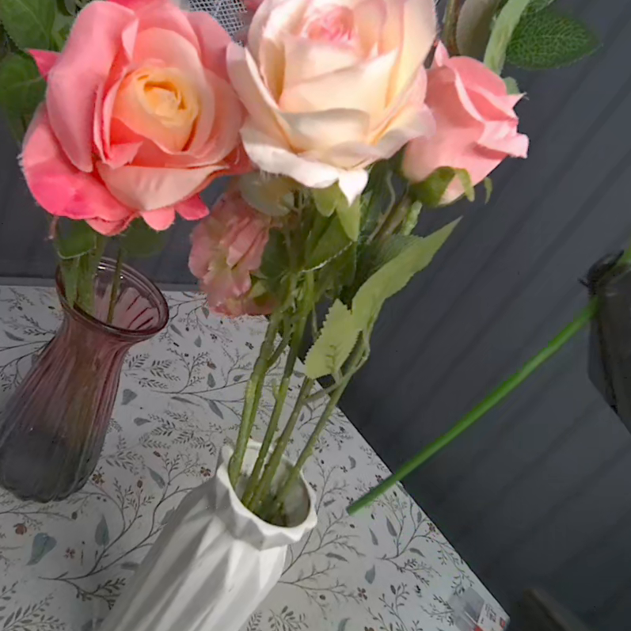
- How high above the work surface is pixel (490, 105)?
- 0.465 m
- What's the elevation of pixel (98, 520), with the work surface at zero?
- 0.000 m
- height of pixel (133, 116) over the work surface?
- 0.403 m
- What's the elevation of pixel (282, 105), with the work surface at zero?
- 0.431 m
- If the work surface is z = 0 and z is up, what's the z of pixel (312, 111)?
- 0.435 m
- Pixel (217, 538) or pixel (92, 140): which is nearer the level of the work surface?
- pixel (217, 538)
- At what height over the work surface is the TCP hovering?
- 0.376 m
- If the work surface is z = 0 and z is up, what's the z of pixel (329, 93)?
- 0.442 m
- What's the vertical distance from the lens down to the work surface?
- 0.458 m
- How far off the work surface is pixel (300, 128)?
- 0.429 m
